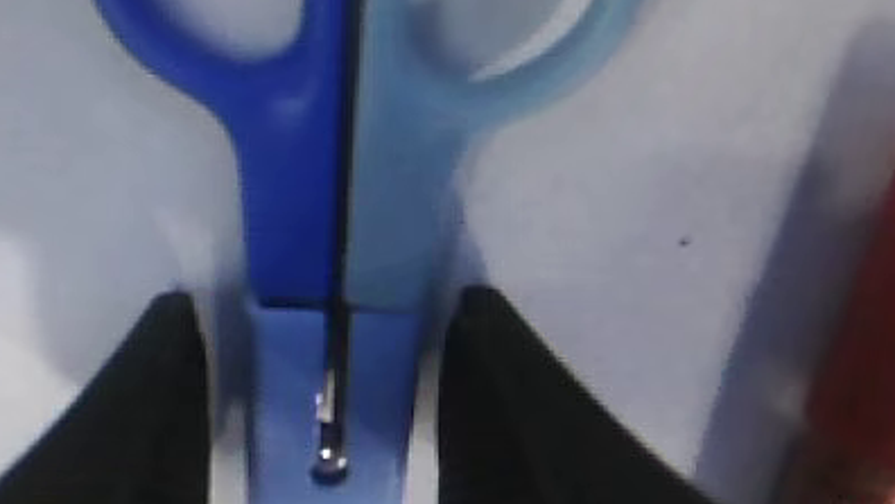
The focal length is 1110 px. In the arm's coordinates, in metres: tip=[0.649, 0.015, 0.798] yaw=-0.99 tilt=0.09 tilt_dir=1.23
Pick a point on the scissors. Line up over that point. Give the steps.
Scissors: pixel (335, 66)
Going straight down, the gripper lands at: (317, 323)
Gap right in the image ≈ 0.003 m
Gap up in the image ≈ 0.032 m
Image right, in the arm's axes = (cos(yaw), sin(yaw)) = (cos(-0.99), sin(-0.99)) = (0.549, -0.836)
Image up, in the arm's axes = (-sin(yaw), cos(yaw)) = (0.836, 0.549)
Move = gap right · image right + gap up · image up = 0.003 · (0.549, -0.836) + 0.032 · (0.836, 0.549) = (0.028, 0.015) m
Goal = tip + move = (0.649, 0.015) + (0.028, 0.015) = (0.677, 0.030) m
Distance to move = √(0.028² + 0.015²) = 0.032 m
Lined up before the move (within 0.02 m)? 0.032 ≥ 0.02, so no
